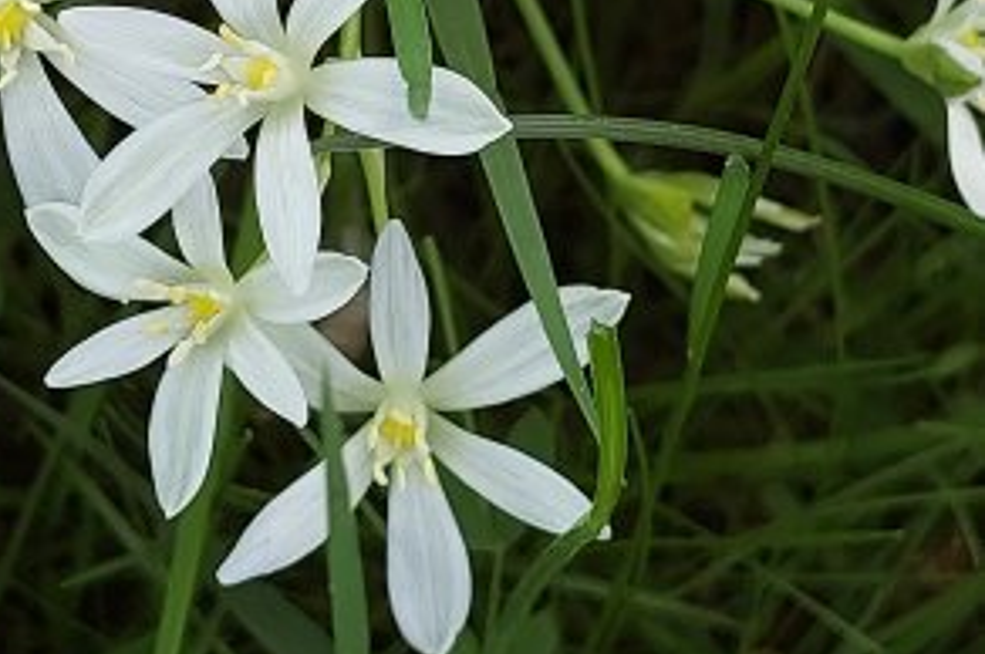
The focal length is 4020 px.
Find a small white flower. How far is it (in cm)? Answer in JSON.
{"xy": [426, 443], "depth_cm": 30.8}
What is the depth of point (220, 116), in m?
0.291
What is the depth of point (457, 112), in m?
0.288
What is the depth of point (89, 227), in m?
0.288
